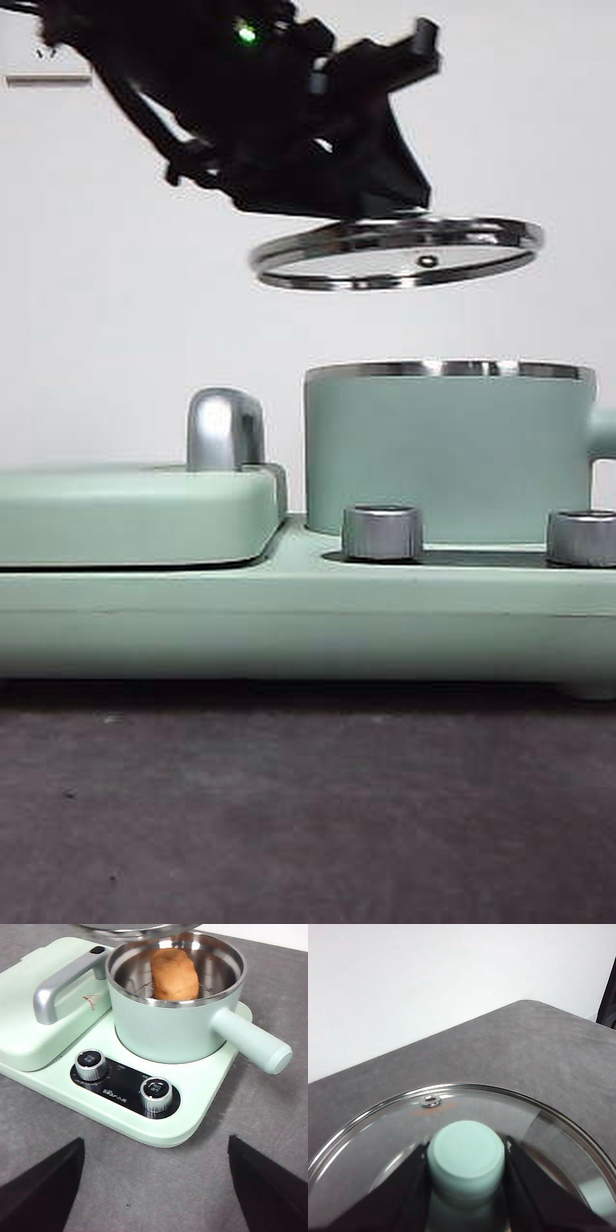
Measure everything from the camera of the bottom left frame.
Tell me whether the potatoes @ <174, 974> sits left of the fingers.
no

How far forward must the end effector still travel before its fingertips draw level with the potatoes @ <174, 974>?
23.7 centimeters forward.

